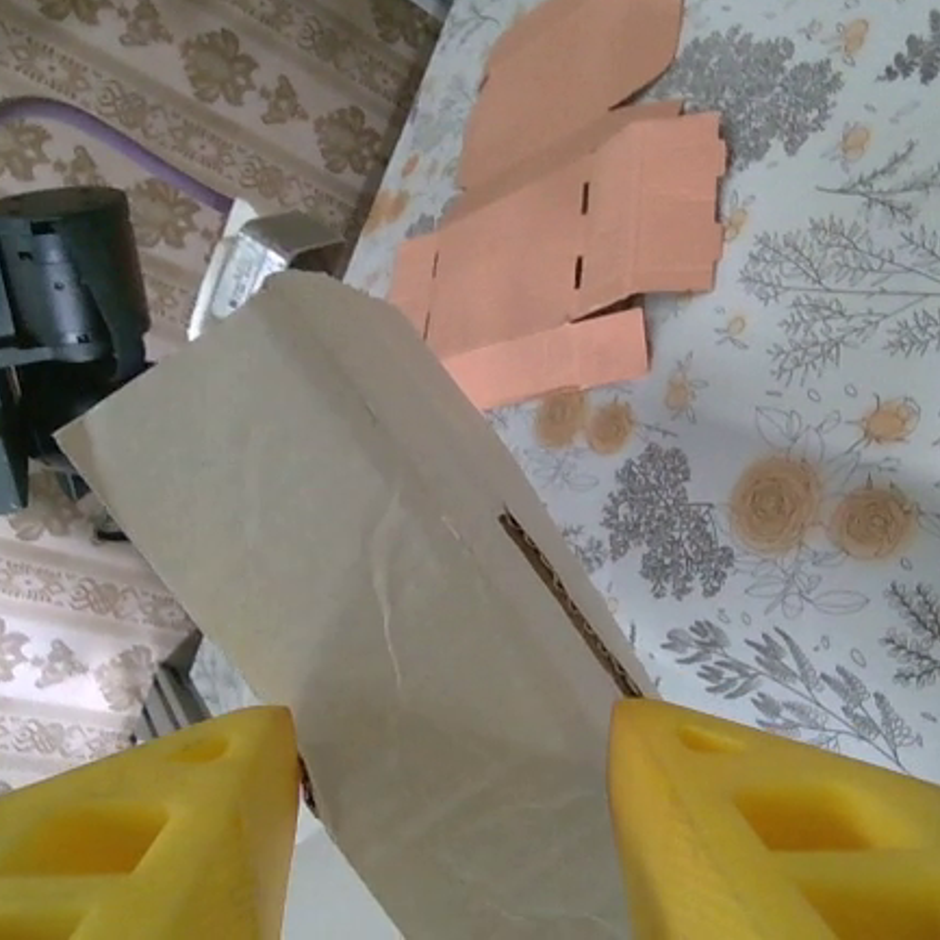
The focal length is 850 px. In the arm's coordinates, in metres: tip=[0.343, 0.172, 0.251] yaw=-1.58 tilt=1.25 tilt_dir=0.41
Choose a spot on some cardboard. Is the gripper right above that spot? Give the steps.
Cardboard: pixel (318, 493)
Spot straight below the gripper: (474, 745)
Error right in the image ~ 0.000 m
Error up in the image ~ 0.025 m
Image right, in the arm's axes = (cos(yaw), sin(yaw)) = (cos(-1.58), sin(-1.58)) = (-0.009, -1.000)
Image up, in the arm's axes = (-sin(yaw), cos(yaw)) = (1.000, -0.009)
Move = error right * image right + error up * image up = 0.000 * (-0.009, -1.000) + 0.025 * (1.000, -0.009) = (0.025, 0.000) m
Target = tip + move = (0.343, 0.172) + (0.025, 0.000) = (0.368, 0.172) m
Distance to move = sqrt(0.025**2 + 0.000**2) = 0.025 m
Lined up (within 0.02 m)? 0.025 >= 0.02, so no
